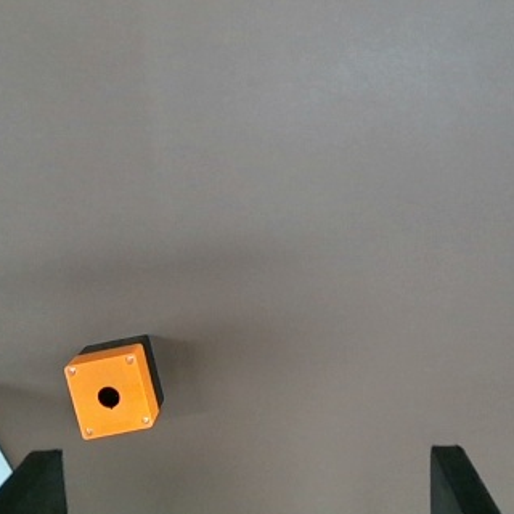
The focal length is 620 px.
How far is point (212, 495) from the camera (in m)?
0.692
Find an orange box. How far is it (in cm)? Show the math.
Position in the image: (113, 378)
Edge pixels: (71, 396), (157, 379)
Apparent size = √((157 − 71)² + (396 − 379)²) = 88 px
True size ≈ 8.5 cm
Depth = focal length × true size ÷ apparent size = 620 × 8.5 ÷ 88 = 59.9 cm
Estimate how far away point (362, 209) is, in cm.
64.5
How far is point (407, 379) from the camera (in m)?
0.673
